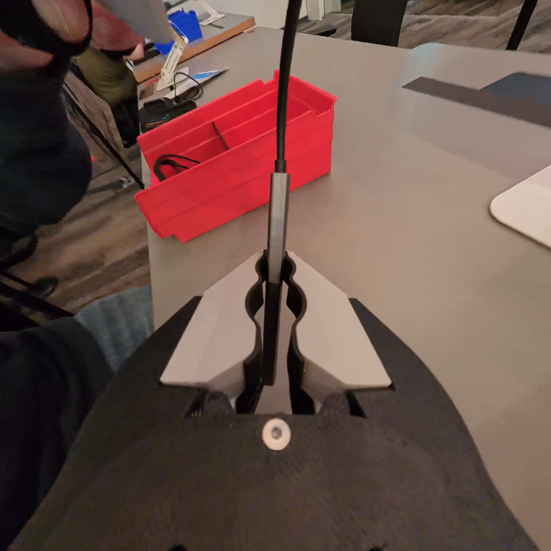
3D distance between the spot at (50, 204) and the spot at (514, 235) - 0.53 meters
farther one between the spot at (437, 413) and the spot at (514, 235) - the spot at (514, 235)
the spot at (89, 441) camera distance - 0.05 meters
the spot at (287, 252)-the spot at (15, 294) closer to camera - the spot at (287, 252)
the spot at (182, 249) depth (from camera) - 0.37 meters
